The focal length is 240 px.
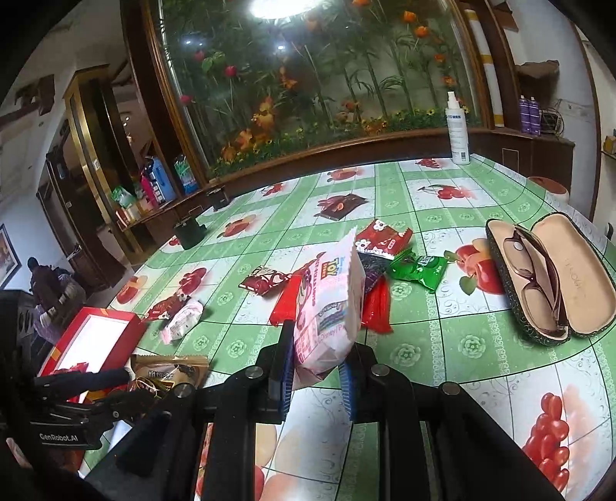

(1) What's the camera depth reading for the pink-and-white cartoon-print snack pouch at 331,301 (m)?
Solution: Somewhere near 0.080 metres.
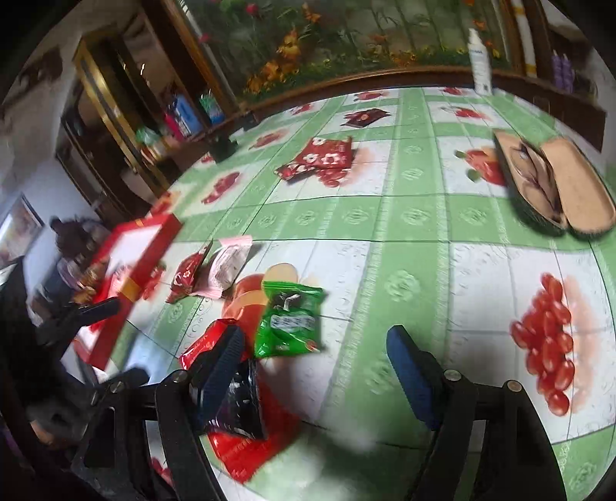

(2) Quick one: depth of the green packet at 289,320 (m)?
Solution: The green packet at 289,320 sits about 0.144 metres away.
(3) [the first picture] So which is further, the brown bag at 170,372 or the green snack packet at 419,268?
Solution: I think the green snack packet.
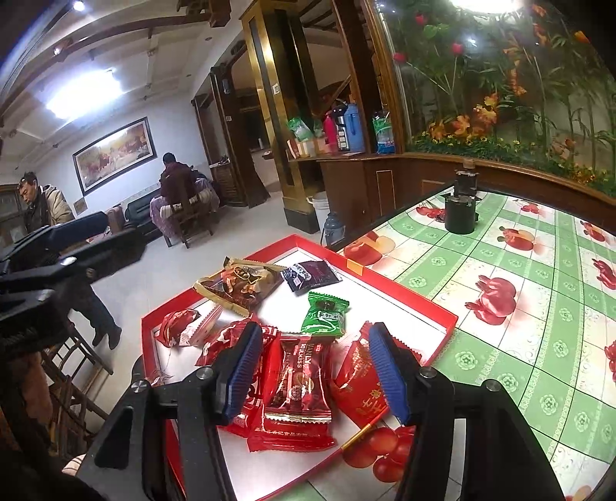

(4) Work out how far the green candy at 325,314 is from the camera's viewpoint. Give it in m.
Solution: That's 0.228 metres.
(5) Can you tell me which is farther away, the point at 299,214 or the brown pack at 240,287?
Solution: The point at 299,214 is further away.
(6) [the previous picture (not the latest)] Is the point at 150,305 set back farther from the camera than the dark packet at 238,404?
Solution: Yes
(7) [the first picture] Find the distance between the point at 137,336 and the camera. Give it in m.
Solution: Around 0.254 metres.
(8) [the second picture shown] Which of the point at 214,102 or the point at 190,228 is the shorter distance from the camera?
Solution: The point at 190,228 is nearer the lens.
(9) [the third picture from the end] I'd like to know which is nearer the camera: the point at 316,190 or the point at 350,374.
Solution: The point at 350,374 sits closer.
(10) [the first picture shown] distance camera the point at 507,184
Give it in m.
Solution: Around 0.285 metres.
